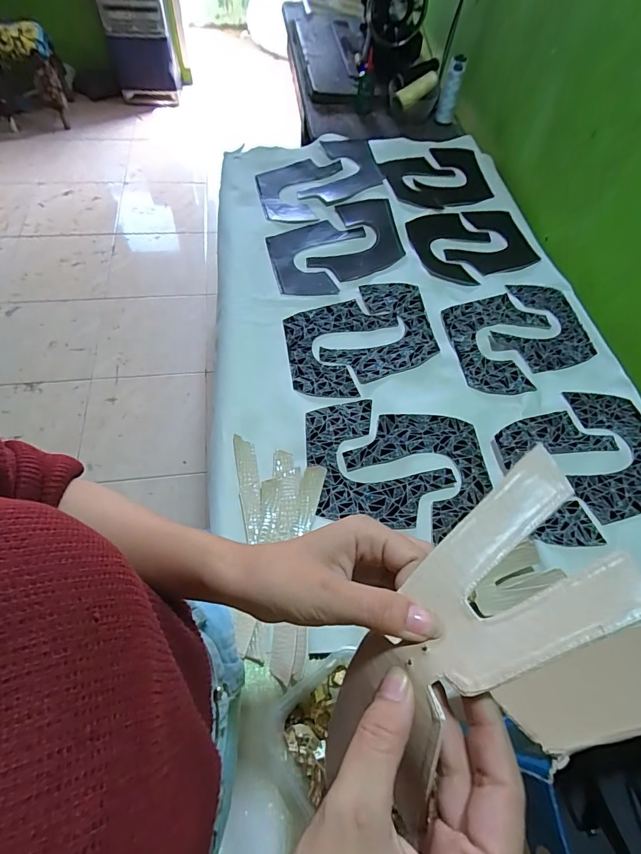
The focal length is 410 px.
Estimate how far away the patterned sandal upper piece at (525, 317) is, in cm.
64.8
